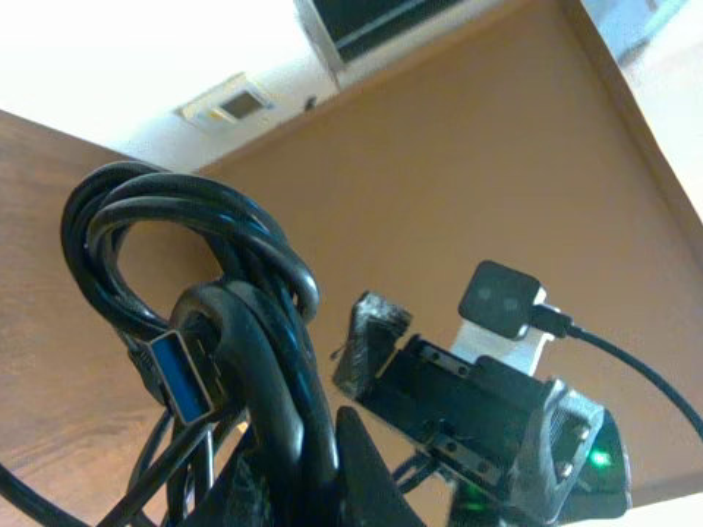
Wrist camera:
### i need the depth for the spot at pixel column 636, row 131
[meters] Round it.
0.81 m

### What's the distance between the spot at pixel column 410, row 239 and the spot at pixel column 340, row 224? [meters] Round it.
0.14 m

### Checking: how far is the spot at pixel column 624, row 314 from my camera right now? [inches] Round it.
32 in

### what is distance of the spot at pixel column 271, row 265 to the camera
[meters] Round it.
0.11 m

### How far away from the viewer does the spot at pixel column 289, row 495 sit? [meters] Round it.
0.08 m

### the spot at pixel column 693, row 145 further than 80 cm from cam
yep

